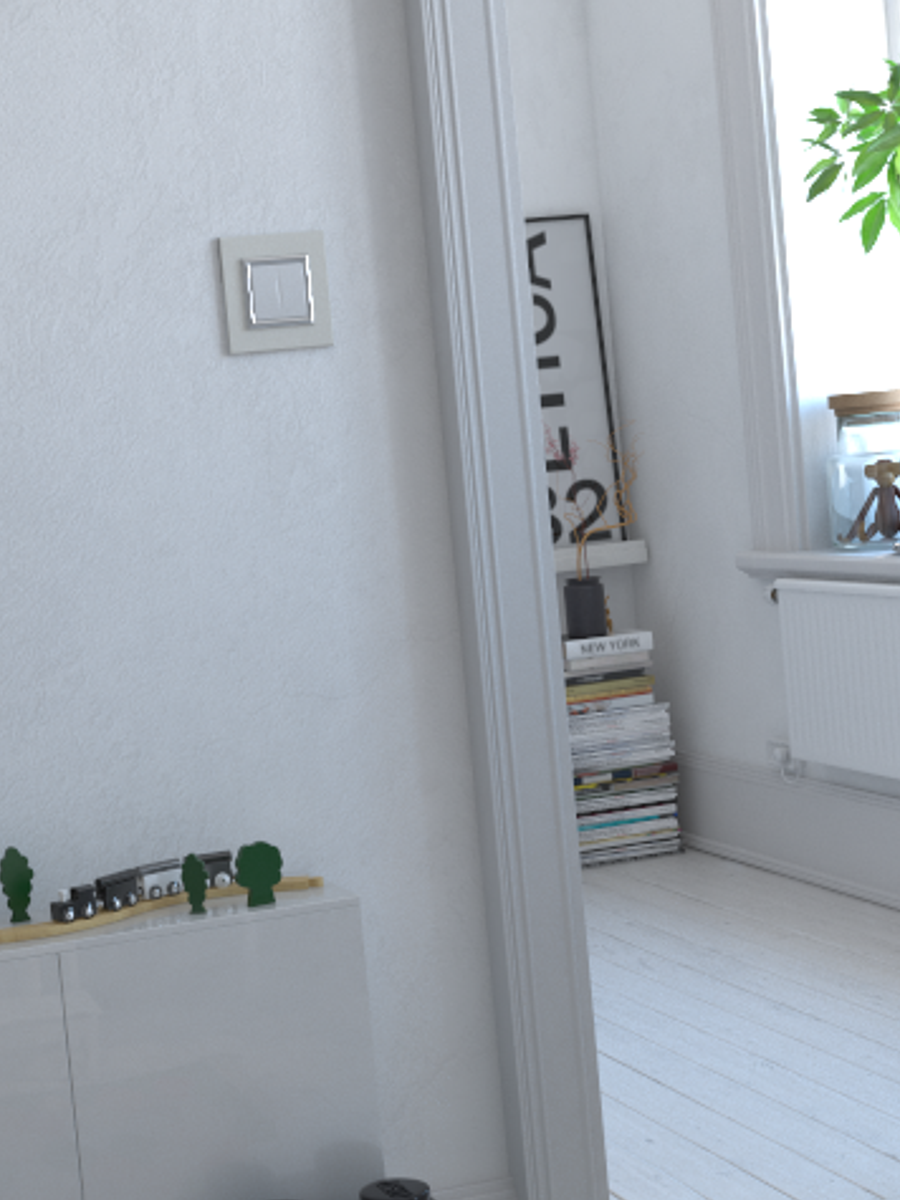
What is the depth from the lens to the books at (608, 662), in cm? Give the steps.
Opposite edges: (564, 666), (651, 661)
Real span parallel to the image plane ~ 21.2 cm
Span in pixels = sqrt((651 - 564)**2 + (666 - 661)**2) = 87 px
Focal length ~ 2240 px
Distance from the camera = focal length * real span / span in pixels = 2240 * 21.2 / 87 = 545.8 cm
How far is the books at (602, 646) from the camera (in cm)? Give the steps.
Opposite edges: (564, 654), (653, 639)
Real span parallel to the image plane ~ 22.1 cm
Span in pixels = sqrt((653 - 564)**2 + (654 - 639)**2) = 90 px
Distance from the camera = focal length * real span / span in pixels = 2240 * 22.1 / 90 = 550.0 cm
